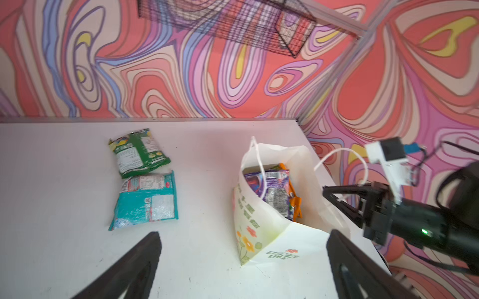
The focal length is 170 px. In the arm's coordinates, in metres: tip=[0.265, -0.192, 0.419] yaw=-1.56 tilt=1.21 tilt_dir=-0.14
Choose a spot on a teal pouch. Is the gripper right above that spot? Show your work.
Teal pouch: at (147, 198)
Where the gripper would land: (178, 286)
Offset right in the picture ≈ -0.116 m
Offset up in the picture ≈ 0.164 m
Picture right, in the arm's axes = (cos(yaw), sin(yaw)) = (cos(-1.56), sin(-1.56)) = (0.011, -1.000)
Picture up, in the arm's axes = (-sin(yaw), cos(yaw)) = (1.000, 0.011)
Move = offset right * picture right + offset up * picture up = -0.116 * (0.011, -1.000) + 0.164 * (1.000, 0.011) = (0.163, 0.118) m
New position = tip + move = (0.265, -0.192) + (0.163, 0.118) = (0.428, -0.074) m
Distance to move = sqrt(0.163^2 + 0.118^2) = 0.201 m
Lined up (within 0.02 m)? 0.201 >= 0.02, so no
